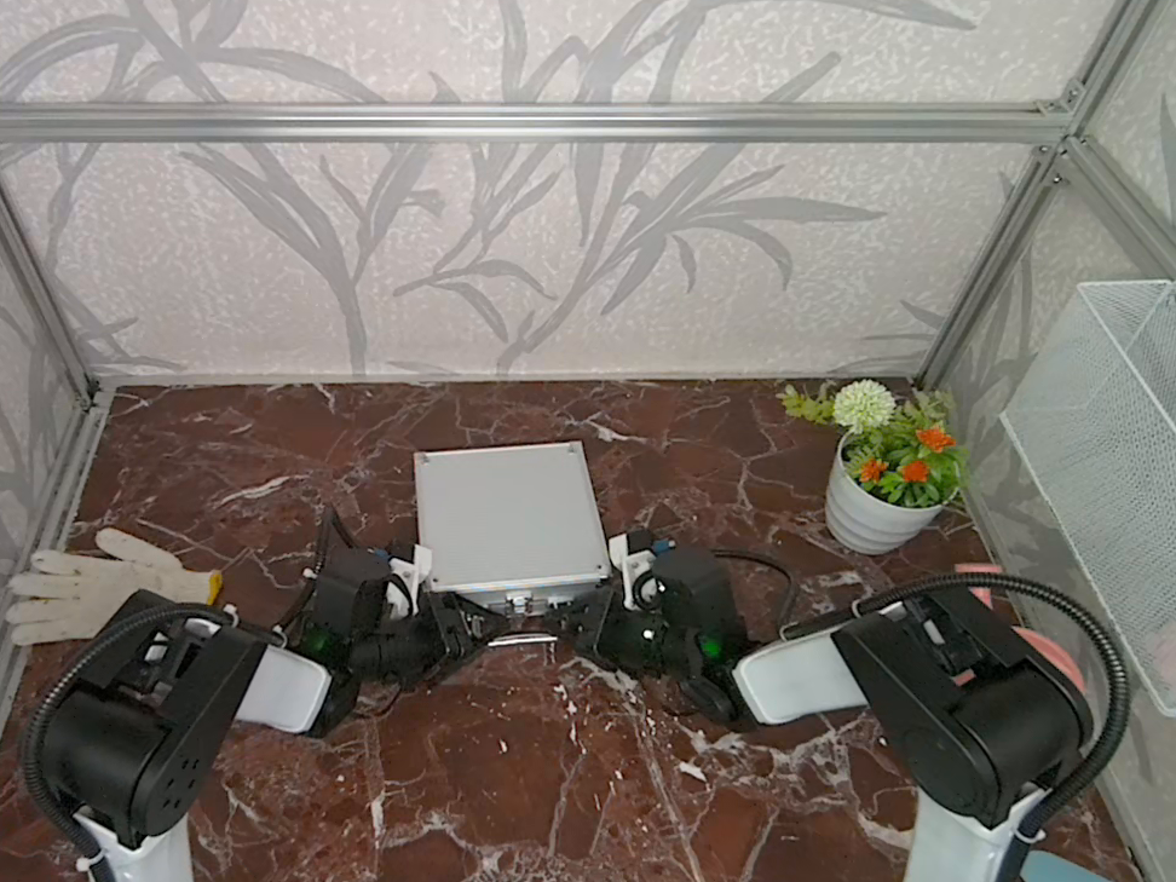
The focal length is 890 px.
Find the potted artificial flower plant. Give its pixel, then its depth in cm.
(899, 465), 94.2 cm
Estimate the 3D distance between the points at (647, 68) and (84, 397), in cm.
85.6
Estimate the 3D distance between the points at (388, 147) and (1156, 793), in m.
1.039
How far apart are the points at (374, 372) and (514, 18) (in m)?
0.518
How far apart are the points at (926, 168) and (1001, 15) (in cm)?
17.6
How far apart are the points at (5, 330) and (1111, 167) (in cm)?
125.9
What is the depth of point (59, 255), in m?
1.110
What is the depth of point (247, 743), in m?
0.908
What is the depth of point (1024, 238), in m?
1.059
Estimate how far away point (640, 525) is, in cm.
108.3
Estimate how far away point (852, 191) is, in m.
1.059
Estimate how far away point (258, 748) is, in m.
0.906
